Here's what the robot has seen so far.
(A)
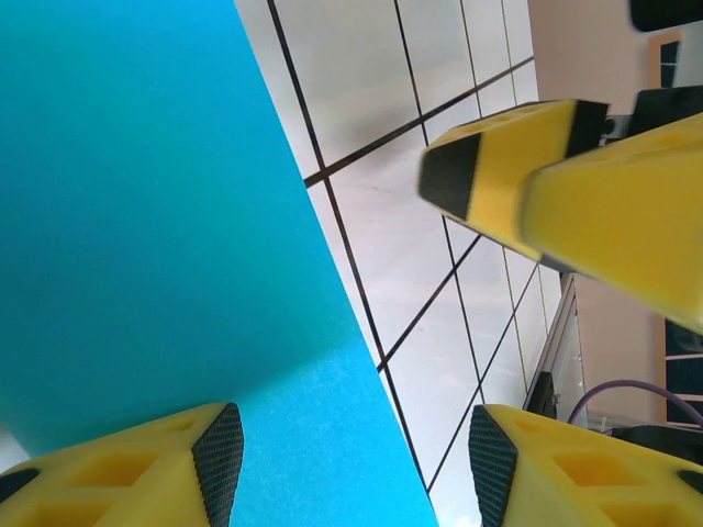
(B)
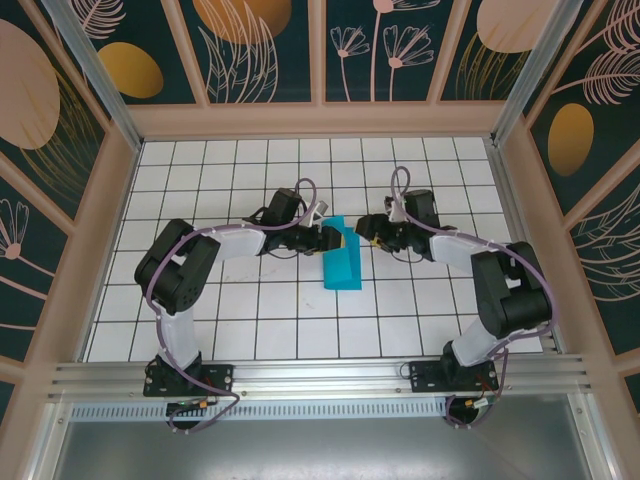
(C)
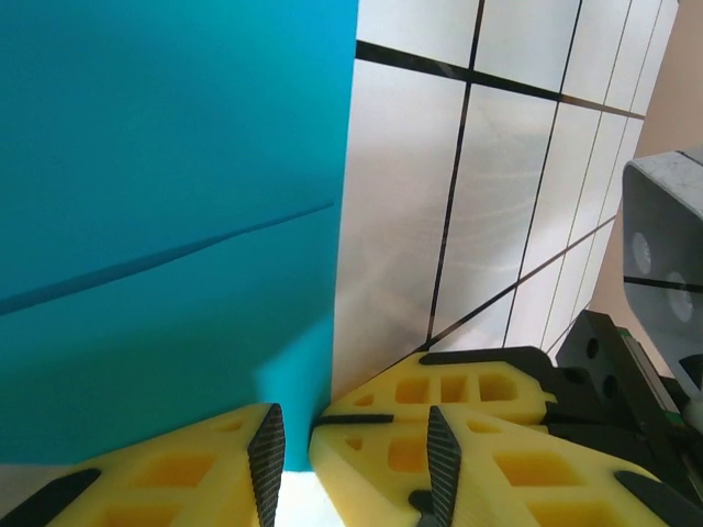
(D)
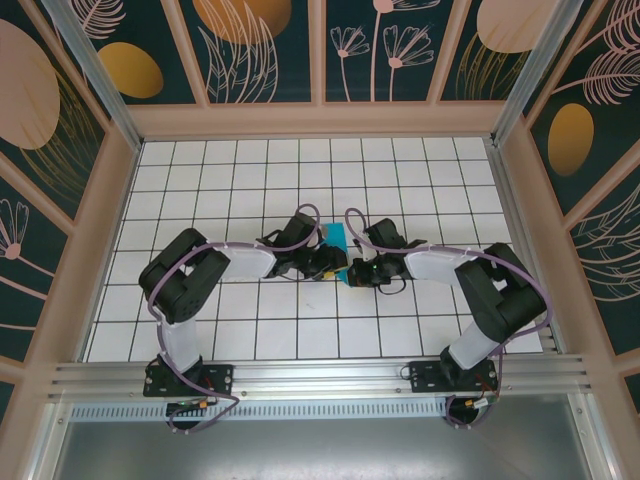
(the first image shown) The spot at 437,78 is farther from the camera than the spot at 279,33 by one hundred nine millimetres.
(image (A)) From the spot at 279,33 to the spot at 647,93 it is one hundred thirty-two millimetres.
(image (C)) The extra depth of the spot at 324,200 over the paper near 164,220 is thirty millimetres.
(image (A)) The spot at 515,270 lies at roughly four hundred five millimetres from the camera.
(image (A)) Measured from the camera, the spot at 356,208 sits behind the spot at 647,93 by fifty-eight millimetres.
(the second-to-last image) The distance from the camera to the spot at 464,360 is one hundred thirty-four millimetres.
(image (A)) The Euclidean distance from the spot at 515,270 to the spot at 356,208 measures two hundred fifty-four millimetres.
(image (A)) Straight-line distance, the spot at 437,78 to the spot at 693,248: two hundred twenty-six millimetres.
